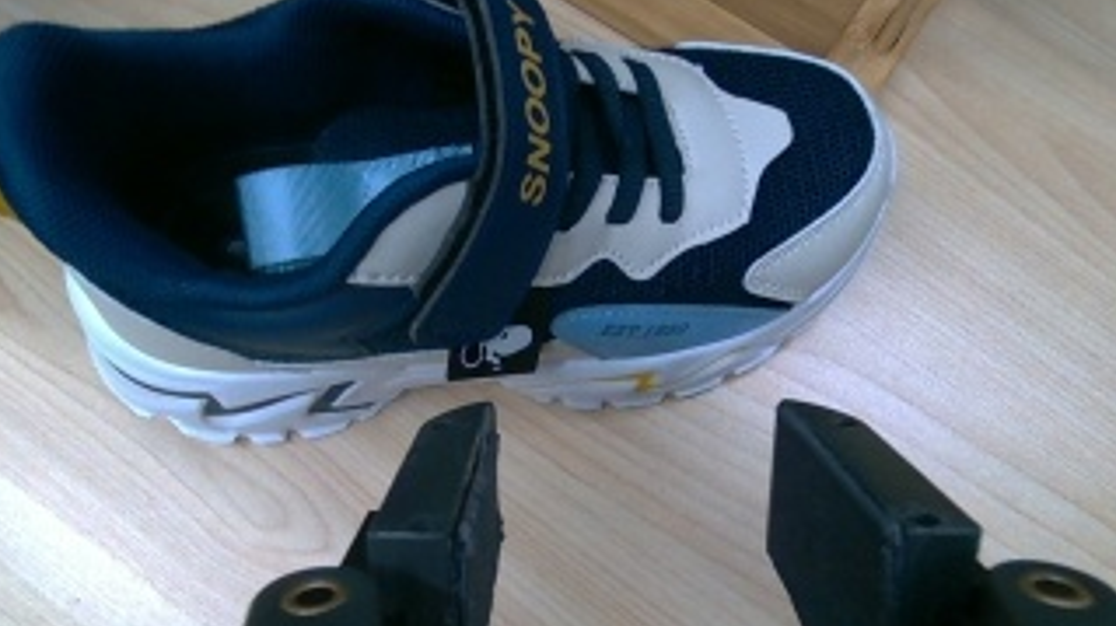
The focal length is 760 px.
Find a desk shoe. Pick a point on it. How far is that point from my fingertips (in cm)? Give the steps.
Where the fingertips would meet: at (632, 449), depth ≈ 11.2 cm
Desk shoe: at (551, 239), depth ≈ 15.5 cm
Forward = object depth − fingertip depth = 15.5 − 11.2 = 4.3 cm
Right of the fingertips ≈ -1.3 cm
Down from the fingertips ≈ -4.0 cm
Total distance = √(forward² + right² + down²) = √(4.3² + (-1.3)² + (-4.0)²) = 6.0 cm
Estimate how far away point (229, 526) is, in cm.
21.4
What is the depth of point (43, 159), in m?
0.127
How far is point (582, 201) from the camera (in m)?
0.165
